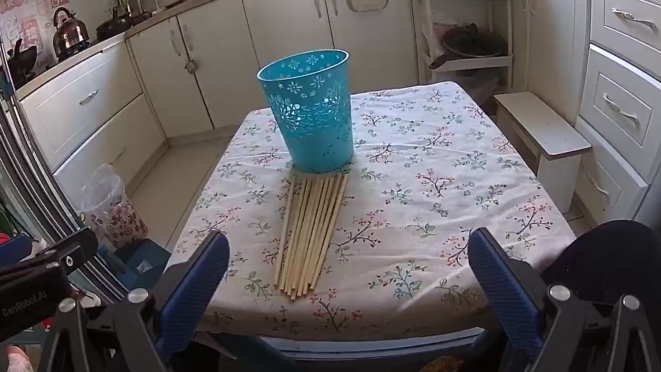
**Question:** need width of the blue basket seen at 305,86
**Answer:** 11 cm

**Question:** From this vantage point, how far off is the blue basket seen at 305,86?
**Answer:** 35 cm

